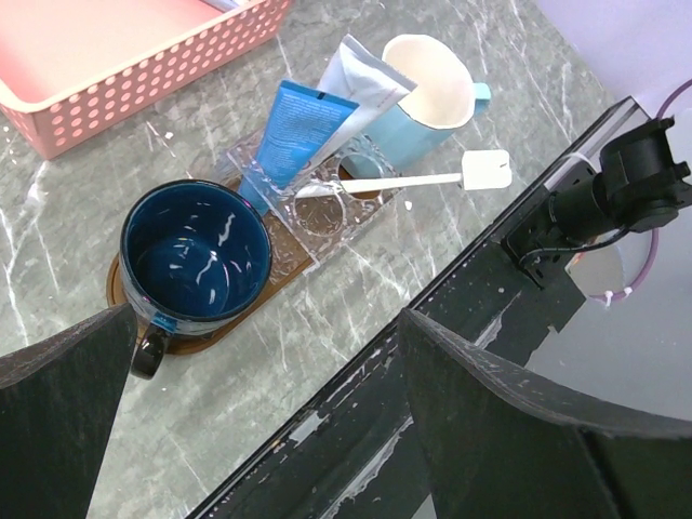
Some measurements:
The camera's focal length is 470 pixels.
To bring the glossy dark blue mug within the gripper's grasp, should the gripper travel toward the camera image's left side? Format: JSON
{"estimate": "yes"}

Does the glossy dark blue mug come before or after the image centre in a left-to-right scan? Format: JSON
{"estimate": "before"}

